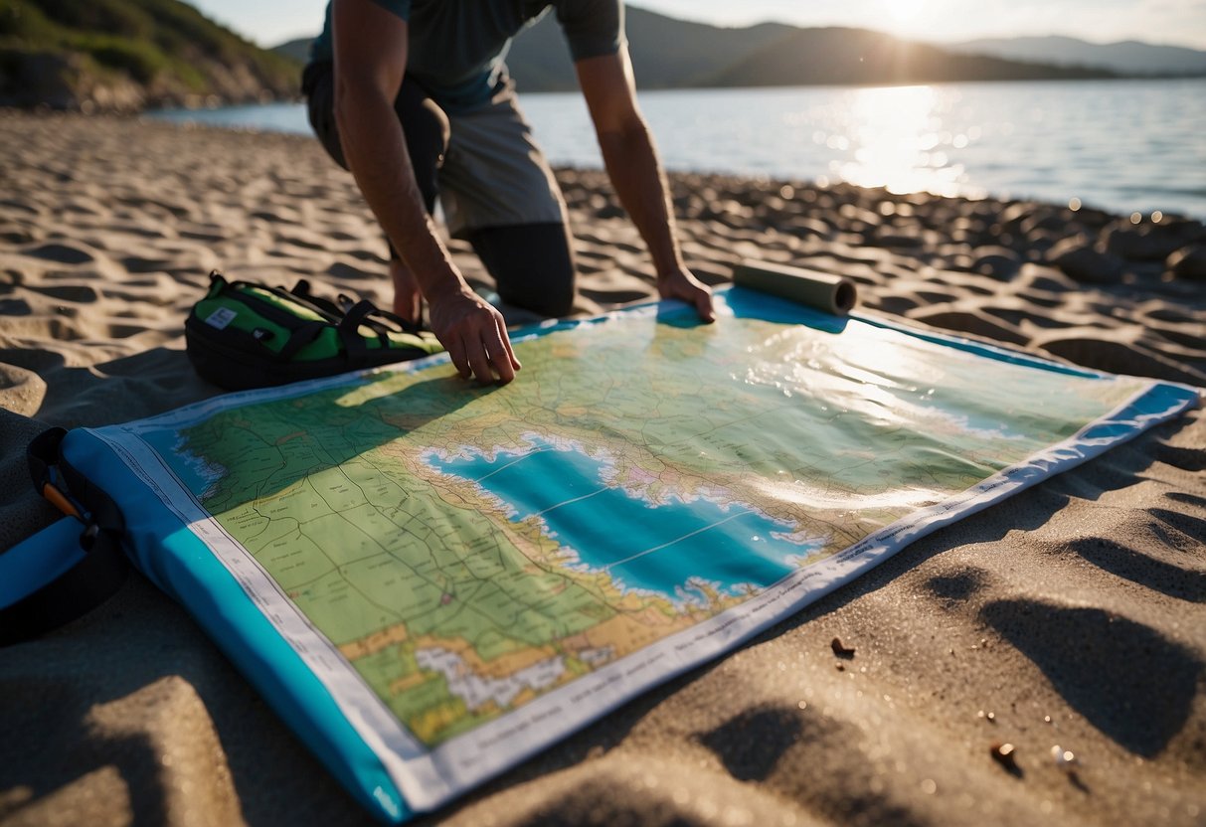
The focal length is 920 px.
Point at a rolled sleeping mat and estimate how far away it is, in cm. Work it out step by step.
Position in the image: (798, 286)
Edge pixels: (734, 269), (858, 299)
Apparent span = sqrt((858 - 734)**2 + (299 - 269)**2) = 128 px
Physical span ~ 25.0 cm
Distance = focal length * physical span / apparent span = 920 * 25.0 / 128 = 179.7 cm
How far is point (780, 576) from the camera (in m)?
1.024
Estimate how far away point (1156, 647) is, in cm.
93.8
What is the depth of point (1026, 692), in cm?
92.0
